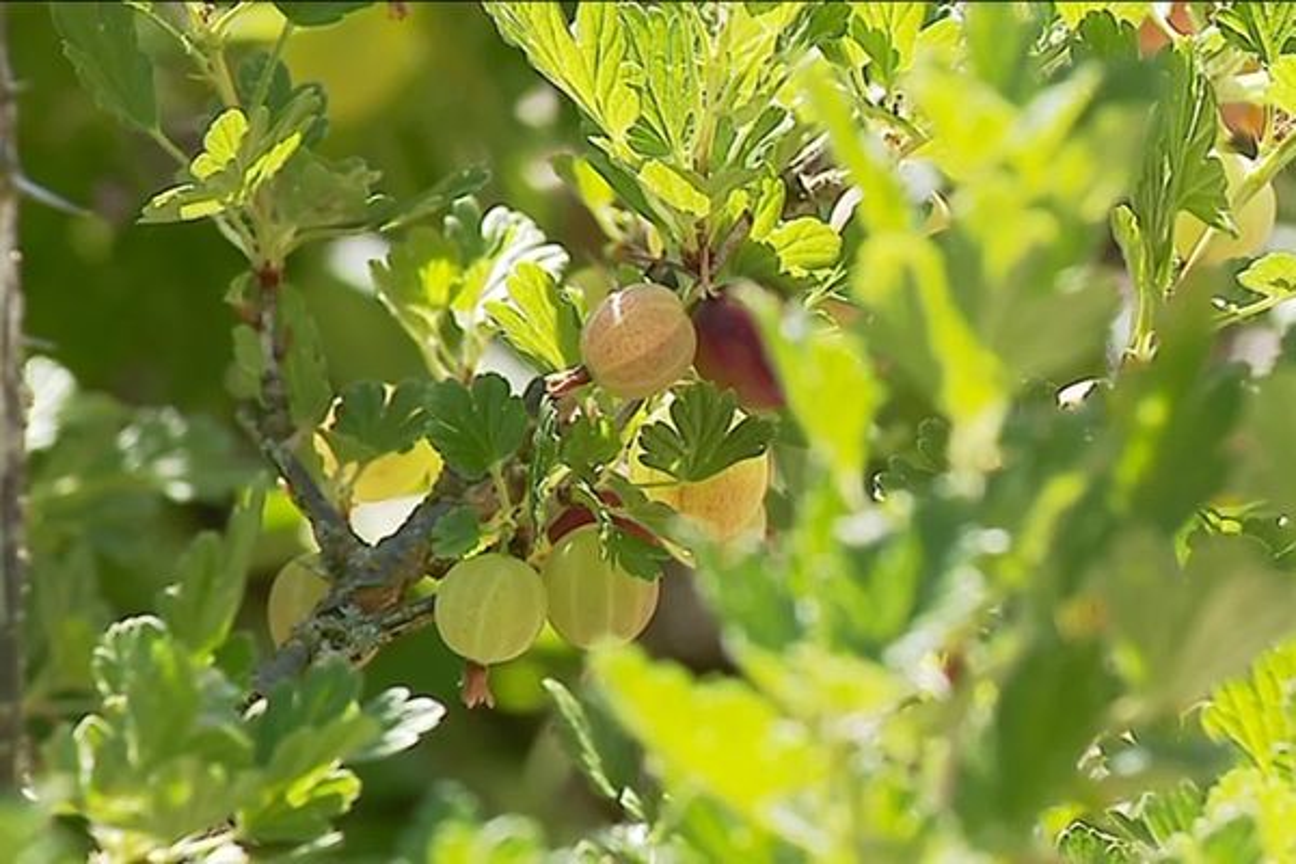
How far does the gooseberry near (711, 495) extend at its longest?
End to end, the gooseberry near (711, 495) spans about 0.02 m.

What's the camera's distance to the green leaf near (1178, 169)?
The scene depth at the green leaf near (1178, 169) is 0.47 m.

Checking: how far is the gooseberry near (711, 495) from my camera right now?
The gooseberry near (711, 495) has a depth from the camera of 0.51 m.

